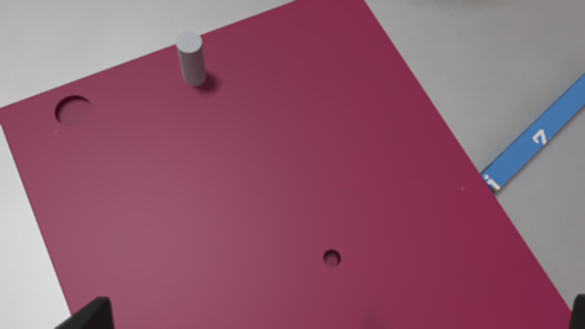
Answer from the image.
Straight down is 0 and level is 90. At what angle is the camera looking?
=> approximately 21 deg
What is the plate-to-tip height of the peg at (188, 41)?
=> approximately 0.8 inches
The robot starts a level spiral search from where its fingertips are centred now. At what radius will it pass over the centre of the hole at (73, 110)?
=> approximately 4.2 inches
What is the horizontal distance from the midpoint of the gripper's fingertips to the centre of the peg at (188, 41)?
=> approximately 3.7 inches
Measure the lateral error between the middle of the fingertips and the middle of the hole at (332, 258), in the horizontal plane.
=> approximately 0.9 inches
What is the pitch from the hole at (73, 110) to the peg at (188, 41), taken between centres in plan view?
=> approximately 1.7 inches
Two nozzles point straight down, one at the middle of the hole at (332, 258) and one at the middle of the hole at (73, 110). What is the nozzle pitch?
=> approximately 3.9 inches
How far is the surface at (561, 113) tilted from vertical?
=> approximately 90 deg
